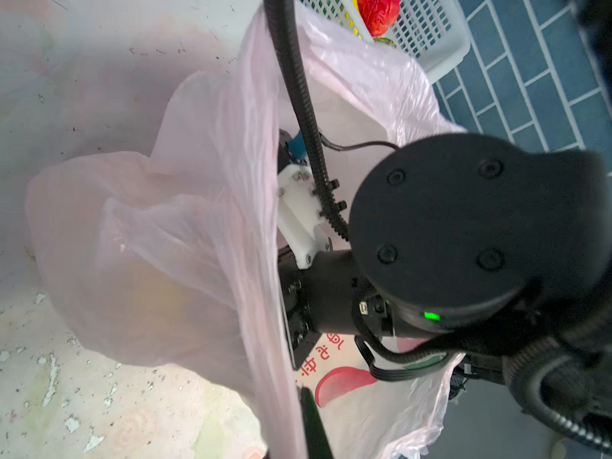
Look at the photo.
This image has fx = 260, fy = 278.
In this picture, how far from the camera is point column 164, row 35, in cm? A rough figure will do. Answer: 32 cm
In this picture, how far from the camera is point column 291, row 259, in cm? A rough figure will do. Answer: 17 cm
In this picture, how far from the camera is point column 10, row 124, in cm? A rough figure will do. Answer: 24 cm
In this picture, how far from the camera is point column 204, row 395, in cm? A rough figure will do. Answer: 27 cm
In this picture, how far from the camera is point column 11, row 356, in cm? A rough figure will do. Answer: 21 cm
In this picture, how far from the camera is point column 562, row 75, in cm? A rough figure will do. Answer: 45 cm
